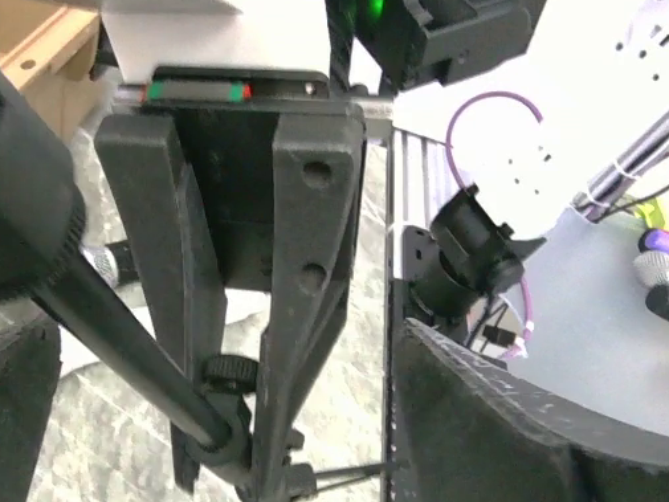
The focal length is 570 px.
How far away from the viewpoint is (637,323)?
73.8 centimetres

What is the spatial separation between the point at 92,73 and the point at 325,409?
1.220 ft

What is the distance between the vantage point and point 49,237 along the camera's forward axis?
7.3 centimetres

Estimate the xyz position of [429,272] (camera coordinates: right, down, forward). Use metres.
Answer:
(0.094, 0.022, 0.602)

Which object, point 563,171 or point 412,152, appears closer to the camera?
point 563,171

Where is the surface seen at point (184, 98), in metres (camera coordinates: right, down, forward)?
(-0.040, -0.040, 0.148)

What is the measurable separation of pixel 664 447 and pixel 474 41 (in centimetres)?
19.5

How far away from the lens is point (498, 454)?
92 mm

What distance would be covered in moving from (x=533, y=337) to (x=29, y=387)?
24.03 inches

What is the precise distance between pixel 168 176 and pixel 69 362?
33.0 centimetres

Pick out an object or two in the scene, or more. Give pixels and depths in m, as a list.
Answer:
- pole (121, 327): 0.103 m

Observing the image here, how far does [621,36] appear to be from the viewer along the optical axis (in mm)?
424

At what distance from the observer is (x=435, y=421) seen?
12.1 cm

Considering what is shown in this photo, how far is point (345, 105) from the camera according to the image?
147 millimetres

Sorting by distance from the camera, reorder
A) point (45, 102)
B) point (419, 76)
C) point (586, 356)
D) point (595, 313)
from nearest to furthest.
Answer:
point (419, 76) < point (45, 102) < point (586, 356) < point (595, 313)

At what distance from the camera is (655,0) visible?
0.407 m

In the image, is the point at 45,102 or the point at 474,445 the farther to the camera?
the point at 45,102

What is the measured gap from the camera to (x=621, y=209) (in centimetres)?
87.5
